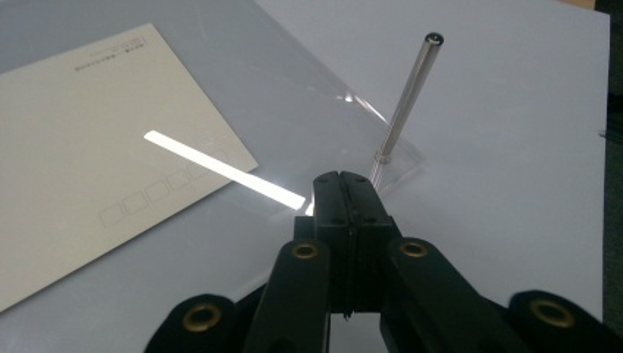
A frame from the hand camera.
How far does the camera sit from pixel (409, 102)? 4.9in, roughly.
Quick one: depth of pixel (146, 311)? It's 4.8in away.
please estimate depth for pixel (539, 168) I'd estimate 6.6in.
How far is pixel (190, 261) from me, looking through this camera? I'd estimate 5.2in.
